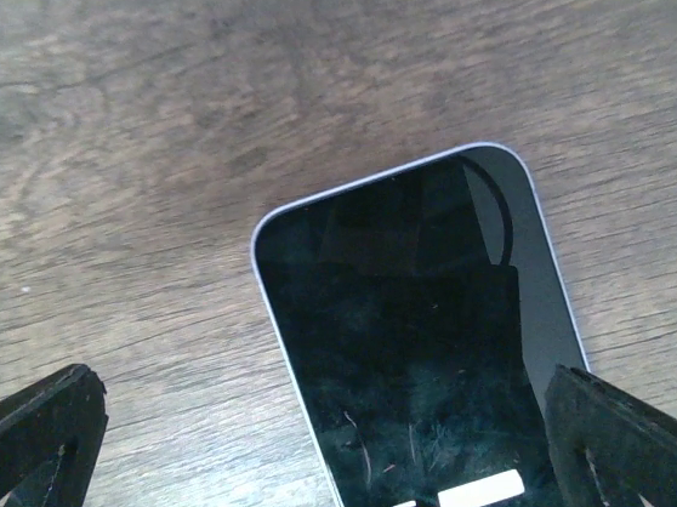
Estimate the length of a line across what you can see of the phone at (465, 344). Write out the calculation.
Actual span ≈ 7.4 cm
Opposite edges: (297, 396), (571, 313)
Span in the image = √((571 − 297)² + (396 − 313)²) = 286 px
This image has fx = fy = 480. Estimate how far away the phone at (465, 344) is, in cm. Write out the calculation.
Depth = focal length × actual span / span in the image = 480 × 7.4 / 286 = 12.4 cm
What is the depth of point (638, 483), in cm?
6.8
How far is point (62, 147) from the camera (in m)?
0.129
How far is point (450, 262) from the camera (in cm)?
12.0
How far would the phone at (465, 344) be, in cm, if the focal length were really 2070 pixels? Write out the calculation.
Depth = focal length × actual span / span in the image = 2070 × 7.4 / 286 = 53.6 cm
